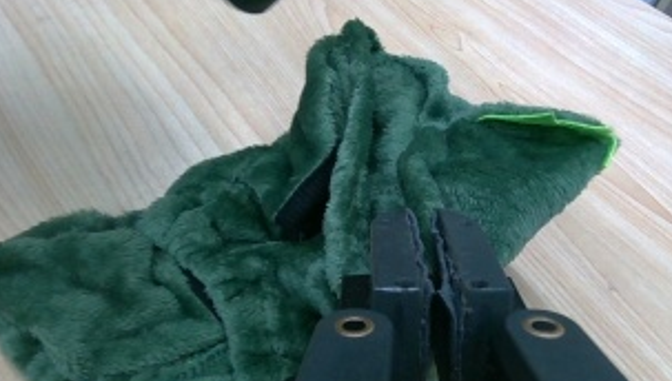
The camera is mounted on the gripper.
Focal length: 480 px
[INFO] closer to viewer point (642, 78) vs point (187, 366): Point (187, 366).
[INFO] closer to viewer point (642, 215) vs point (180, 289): Point (180, 289).
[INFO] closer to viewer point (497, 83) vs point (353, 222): Point (353, 222).
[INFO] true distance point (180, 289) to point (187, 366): 1.1 in.
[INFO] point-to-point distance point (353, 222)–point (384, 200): 0.4 in.
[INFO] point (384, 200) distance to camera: 5.4 in.
